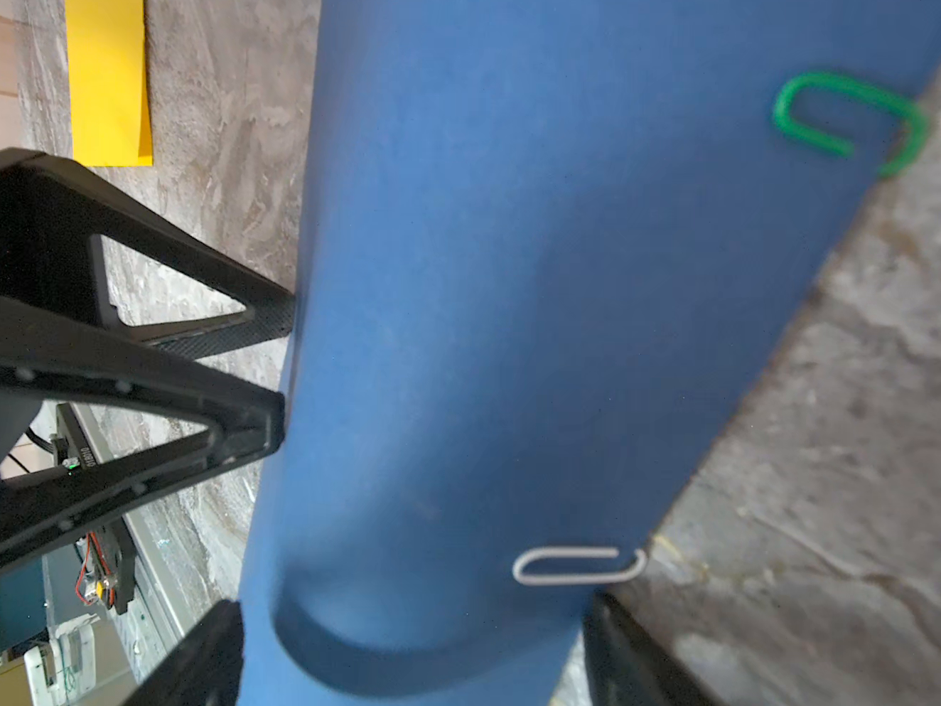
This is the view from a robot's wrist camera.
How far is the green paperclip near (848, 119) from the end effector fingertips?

10.1 centimetres

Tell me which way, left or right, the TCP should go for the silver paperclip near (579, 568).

right

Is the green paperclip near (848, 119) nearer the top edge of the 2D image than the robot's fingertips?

yes

